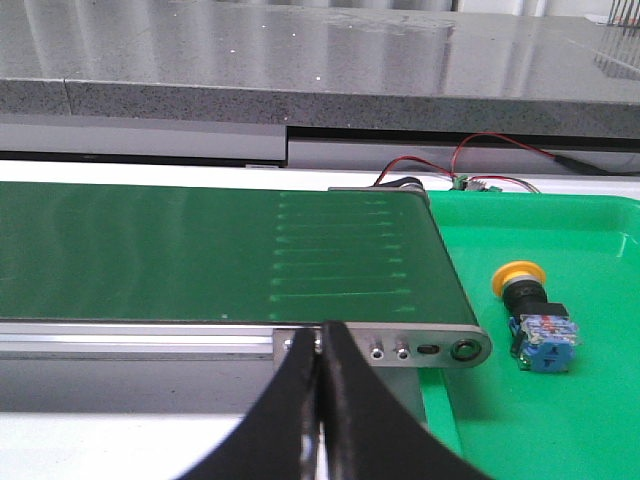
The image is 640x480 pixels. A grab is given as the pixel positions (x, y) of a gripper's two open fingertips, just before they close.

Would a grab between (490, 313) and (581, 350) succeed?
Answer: Yes

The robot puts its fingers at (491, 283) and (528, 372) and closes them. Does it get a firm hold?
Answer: Yes

